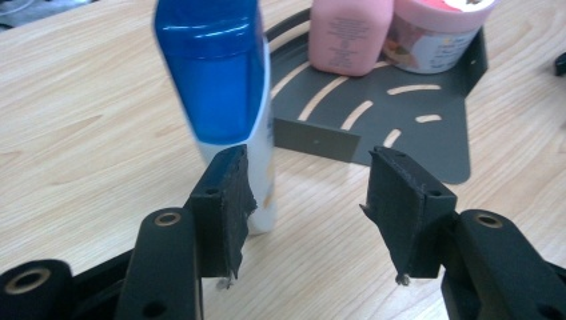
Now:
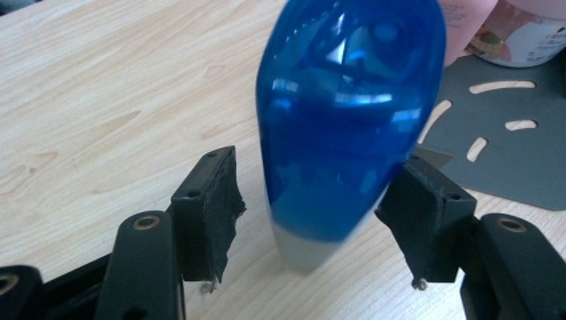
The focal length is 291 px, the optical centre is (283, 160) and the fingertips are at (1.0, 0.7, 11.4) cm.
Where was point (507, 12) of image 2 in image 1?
[407, 28]
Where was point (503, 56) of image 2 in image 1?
[413, 65]
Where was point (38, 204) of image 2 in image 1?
out of view
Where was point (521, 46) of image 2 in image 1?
[423, 55]
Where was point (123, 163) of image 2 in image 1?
[83, 158]
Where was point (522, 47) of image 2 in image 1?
[424, 56]
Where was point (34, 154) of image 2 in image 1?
out of view
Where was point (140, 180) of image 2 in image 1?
[98, 172]
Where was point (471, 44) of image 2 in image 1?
[388, 56]
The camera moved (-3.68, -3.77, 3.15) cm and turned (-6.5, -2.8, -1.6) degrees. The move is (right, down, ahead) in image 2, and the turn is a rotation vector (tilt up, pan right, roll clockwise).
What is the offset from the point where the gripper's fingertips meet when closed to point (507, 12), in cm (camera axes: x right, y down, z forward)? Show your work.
In image 1: (407, 28)
Lens distortion: small
Without the rotation = (407, 28) rotated by (6.5, 2.8, 1.6) degrees = (437, -14)
Parallax in x = 437 - 507 = -70 px
Pixels from centre = 437 - 283 = 154 px
Depth = (focal length * move right - pixels from centre * move ahead) / parallax = (291 * (-3.68) - 154 * 3.15) / (-70) = (-1070.88 - 485.1) / (-70) = -1555.98 / (-70) = 22.2 cm
Right of the camera ≈ 17.3 cm
Down from the camera ≈ -11.4 cm
From the fingertips = (right, down, depth) - fingertips = (17.3, -11.4, 22.2) - (1.0, 0.7, 11.4) = (16.3, -12.1, 10.8) cm
Would closing now pinch that exact spot? no
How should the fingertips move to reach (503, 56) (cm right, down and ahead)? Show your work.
In image 1: (413, 65)
Lens distortion: small
Without the rotation = (413, 65) rotated by (6.5, 2.8, 1.6) degrees = (440, 28)
Parallax in x = 440 - 503 = -63 px
Pixels from centre = 440 - 283 = 157 px
Depth = (focal length * move right - pixels from centre * move ahead) / parallax = (291 * (-3.68) - 157 * 3.15) / (-63) = (-1070.88 - 494.55) / (-63) = -1565.43 / (-63) = 24.8 cm
Right of the camera ≈ 19.1 cm
Down from the camera ≈ -9.0 cm
From the fingertips = (right, down, depth) - fingertips = (19.1, -9.0, 24.8) - (1.0, 0.7, 11.4) = (18.1, -9.7, 13.4) cm
Would closing now pinch that exact spot? no
